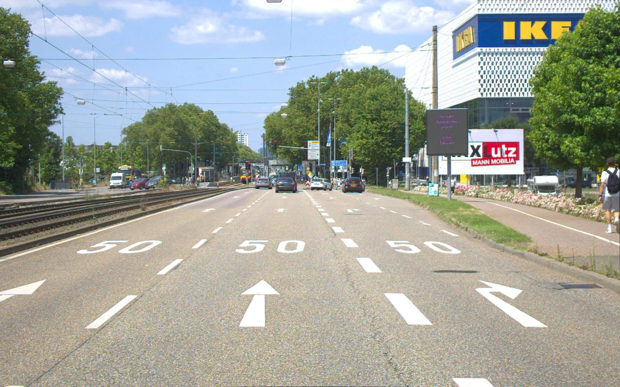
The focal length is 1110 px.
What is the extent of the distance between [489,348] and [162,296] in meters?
5.50

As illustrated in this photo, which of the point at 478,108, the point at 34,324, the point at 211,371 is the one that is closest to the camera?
the point at 211,371

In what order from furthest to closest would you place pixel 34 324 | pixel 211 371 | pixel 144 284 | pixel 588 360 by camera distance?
pixel 144 284
pixel 34 324
pixel 588 360
pixel 211 371

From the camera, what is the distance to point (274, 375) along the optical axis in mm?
8808

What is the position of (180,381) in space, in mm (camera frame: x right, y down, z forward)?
(-989, 1473, 8562)

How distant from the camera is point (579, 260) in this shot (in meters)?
18.9

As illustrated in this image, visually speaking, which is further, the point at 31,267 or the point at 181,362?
the point at 31,267

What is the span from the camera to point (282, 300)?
14086 mm

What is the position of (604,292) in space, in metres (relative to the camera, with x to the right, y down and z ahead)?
(4.05, 1.39, 15.14)

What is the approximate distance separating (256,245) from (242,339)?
13662mm

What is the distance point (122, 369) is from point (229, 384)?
114 centimetres

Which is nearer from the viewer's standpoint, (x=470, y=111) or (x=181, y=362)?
(x=181, y=362)

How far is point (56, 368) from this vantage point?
356 inches

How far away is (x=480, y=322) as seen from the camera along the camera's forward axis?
474 inches

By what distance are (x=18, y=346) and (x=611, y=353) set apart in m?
5.41

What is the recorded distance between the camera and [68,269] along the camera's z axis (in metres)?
18.6

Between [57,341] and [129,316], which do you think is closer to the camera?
[57,341]

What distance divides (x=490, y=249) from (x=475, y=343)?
44.1ft

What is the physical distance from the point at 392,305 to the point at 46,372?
5533mm

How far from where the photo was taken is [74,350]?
1005cm

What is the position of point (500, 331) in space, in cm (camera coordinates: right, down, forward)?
(198, 145, 1135)

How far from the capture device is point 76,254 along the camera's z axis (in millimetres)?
22013

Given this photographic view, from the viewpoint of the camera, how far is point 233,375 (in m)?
8.68
